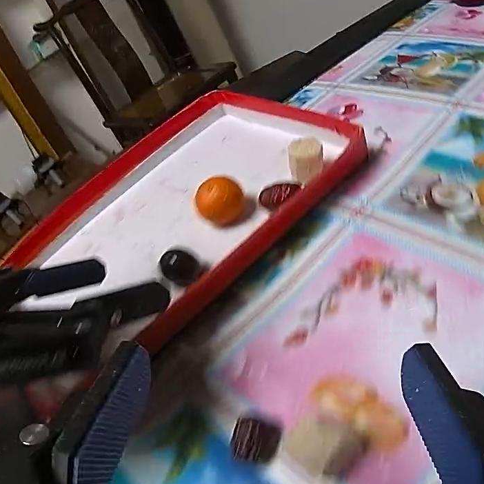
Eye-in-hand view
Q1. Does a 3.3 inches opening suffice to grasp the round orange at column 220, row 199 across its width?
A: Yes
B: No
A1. A

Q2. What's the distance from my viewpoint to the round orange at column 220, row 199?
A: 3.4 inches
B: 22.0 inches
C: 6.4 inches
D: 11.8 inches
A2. D

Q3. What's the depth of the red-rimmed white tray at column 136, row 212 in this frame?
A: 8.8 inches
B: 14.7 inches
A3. B

